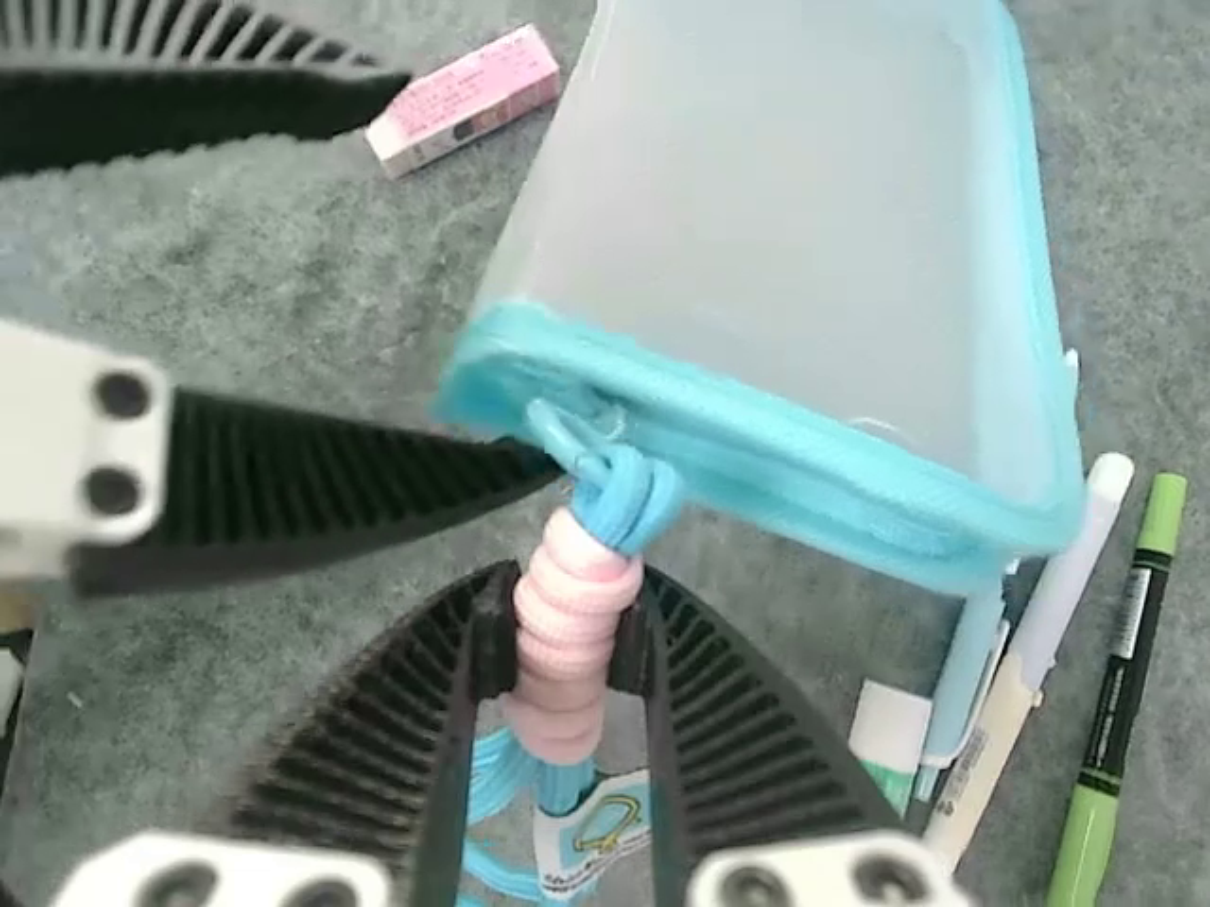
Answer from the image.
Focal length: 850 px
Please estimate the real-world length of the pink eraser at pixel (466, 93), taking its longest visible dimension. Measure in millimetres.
61 millimetres
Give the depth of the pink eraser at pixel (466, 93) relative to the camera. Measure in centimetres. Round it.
25 centimetres
